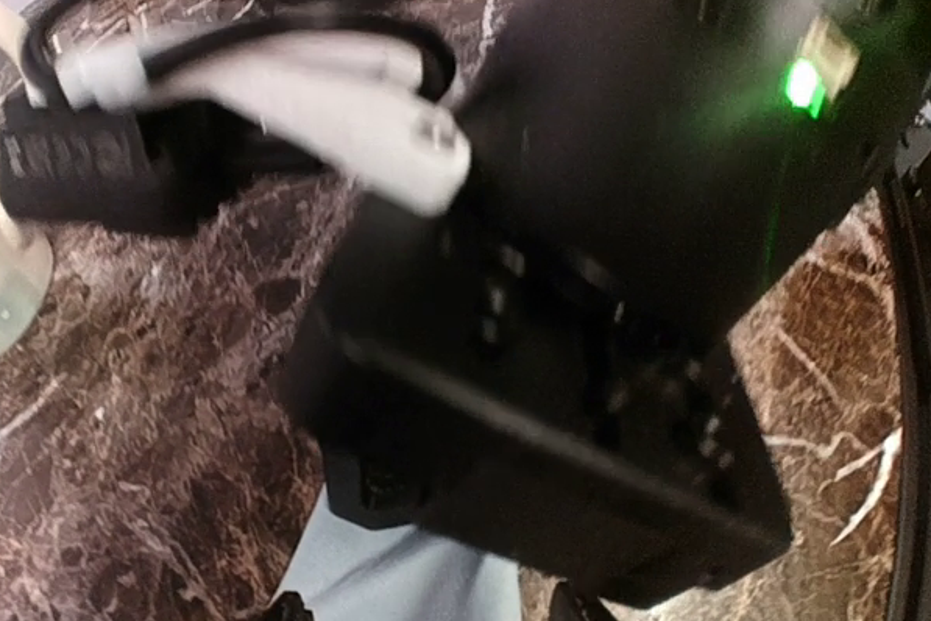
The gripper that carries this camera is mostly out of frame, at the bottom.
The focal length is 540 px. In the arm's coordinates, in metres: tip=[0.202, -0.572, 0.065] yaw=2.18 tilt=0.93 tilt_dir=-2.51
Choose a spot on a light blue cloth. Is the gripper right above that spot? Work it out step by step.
Light blue cloth: at (415, 609)
Spot straight below the gripper: (438, 611)
Offset right in the picture ≈ -0.007 m
Offset up in the picture ≈ 0.001 m
Picture right, in the arm's axes = (cos(yaw), sin(yaw)) = (cos(2.18), sin(2.18)) = (-0.572, 0.820)
Picture up, in the arm's axes = (-sin(yaw), cos(yaw)) = (-0.820, -0.572)
Move = offset right · picture right + offset up · picture up = -0.007 · (-0.572, 0.820) + 0.001 · (-0.820, -0.572) = (0.003, -0.006) m
New position = tip + move = (0.202, -0.572) + (0.003, -0.006) = (0.205, -0.578) m
Length of the move = √(0.003² + (-0.006)²) = 0.007 m
Lined up (within 0.02 m)? 0.007 < 0.02, so yes
